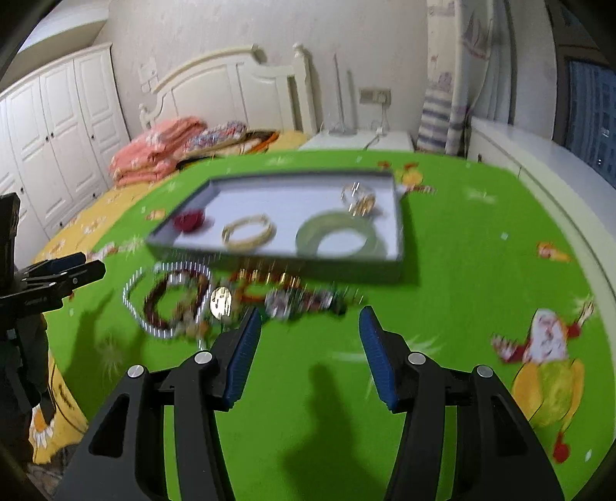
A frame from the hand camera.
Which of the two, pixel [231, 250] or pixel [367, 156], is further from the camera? Pixel [367, 156].
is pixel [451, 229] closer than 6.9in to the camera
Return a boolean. False
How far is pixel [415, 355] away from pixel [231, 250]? Approximately 7.0in.
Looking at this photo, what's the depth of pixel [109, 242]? Approximately 13.4in.
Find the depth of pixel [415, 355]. Approximately 3.0in.
